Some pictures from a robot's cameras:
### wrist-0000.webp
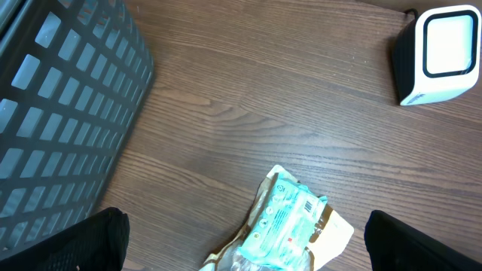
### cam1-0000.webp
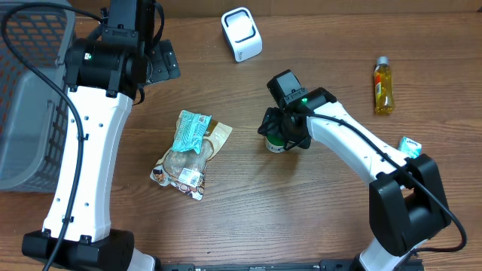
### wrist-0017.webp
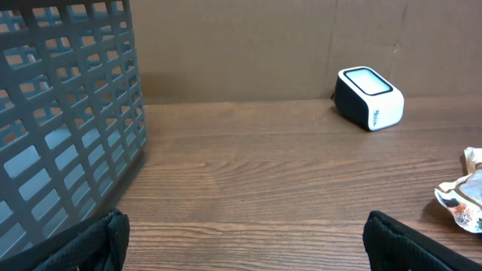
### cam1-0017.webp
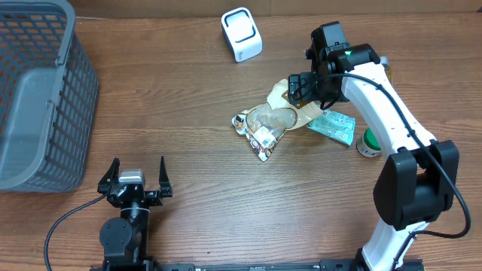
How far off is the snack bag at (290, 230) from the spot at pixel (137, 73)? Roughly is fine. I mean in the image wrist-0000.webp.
~0.30 metres
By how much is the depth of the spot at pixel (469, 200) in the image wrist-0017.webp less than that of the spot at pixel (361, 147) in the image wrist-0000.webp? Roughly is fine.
0.13 metres
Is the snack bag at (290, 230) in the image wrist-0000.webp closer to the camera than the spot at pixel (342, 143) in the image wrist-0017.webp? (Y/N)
Y
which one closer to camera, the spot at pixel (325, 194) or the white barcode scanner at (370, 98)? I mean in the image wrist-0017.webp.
the spot at pixel (325, 194)
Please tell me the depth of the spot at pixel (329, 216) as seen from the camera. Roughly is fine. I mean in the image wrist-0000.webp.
~0.37 metres
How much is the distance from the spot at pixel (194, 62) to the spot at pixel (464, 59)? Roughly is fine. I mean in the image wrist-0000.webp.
~0.41 metres
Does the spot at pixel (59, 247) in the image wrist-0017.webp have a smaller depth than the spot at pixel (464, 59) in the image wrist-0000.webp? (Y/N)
Y
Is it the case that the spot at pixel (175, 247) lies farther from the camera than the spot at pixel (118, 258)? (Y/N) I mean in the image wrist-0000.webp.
Y
